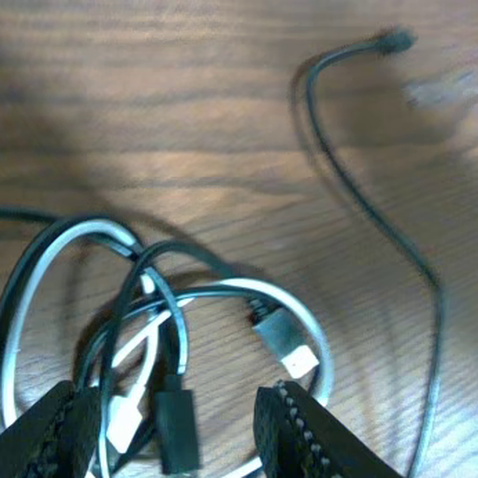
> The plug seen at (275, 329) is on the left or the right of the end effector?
right
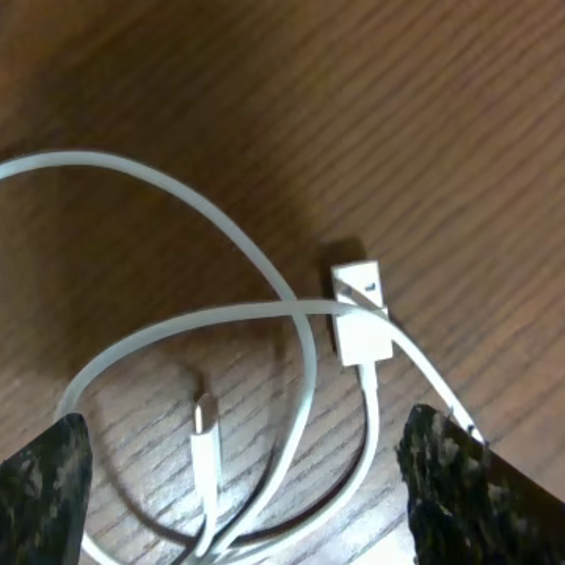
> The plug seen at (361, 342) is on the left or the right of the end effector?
right
